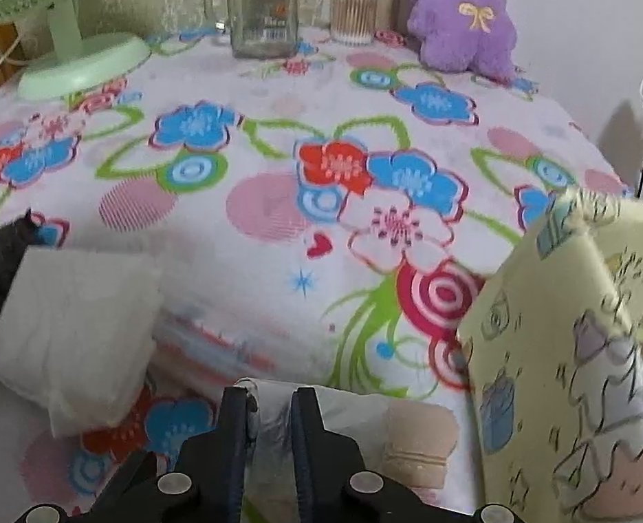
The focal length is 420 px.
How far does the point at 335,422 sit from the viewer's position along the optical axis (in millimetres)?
127

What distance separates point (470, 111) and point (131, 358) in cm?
35.3

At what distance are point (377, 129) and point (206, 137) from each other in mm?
132

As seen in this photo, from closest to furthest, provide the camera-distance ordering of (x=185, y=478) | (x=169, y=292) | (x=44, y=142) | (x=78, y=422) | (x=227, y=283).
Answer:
1. (x=185, y=478)
2. (x=78, y=422)
3. (x=169, y=292)
4. (x=227, y=283)
5. (x=44, y=142)

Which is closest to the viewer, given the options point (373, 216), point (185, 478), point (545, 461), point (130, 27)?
point (185, 478)

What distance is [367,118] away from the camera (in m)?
0.335

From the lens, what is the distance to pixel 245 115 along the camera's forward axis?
327mm

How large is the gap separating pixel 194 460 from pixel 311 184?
0.207 metres

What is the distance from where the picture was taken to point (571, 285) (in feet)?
0.337

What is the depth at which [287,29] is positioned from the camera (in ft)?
1.297

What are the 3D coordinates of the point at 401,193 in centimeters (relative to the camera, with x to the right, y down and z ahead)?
(5.2, -4.4, 26.8)

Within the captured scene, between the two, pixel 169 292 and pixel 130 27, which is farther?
pixel 130 27

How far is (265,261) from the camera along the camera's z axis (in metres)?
0.221

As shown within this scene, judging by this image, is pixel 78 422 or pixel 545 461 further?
pixel 78 422

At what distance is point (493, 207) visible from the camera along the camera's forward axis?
0.875 ft

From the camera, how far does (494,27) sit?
40.0 cm

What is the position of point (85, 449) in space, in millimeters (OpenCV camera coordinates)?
(-97, 78, 144)

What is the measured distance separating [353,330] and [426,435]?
0.236 feet

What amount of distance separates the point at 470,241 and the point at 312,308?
0.352 ft

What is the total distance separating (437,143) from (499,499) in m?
0.261

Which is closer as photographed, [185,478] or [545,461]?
[185,478]

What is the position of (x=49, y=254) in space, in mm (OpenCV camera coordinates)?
(-127, -6, 170)

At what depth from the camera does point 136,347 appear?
14.6cm
